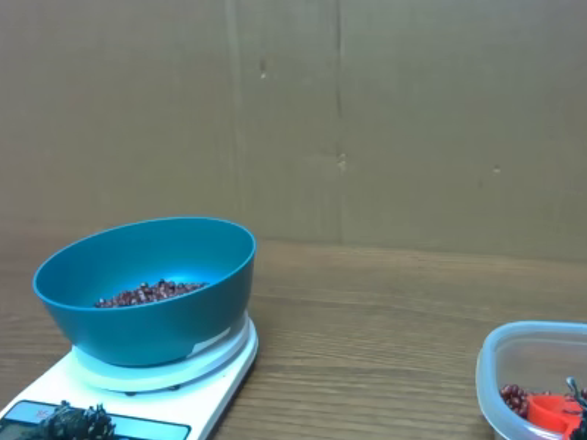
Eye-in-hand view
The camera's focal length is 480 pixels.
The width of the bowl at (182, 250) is 13.8 cm.
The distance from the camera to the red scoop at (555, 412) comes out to 27.8 cm.
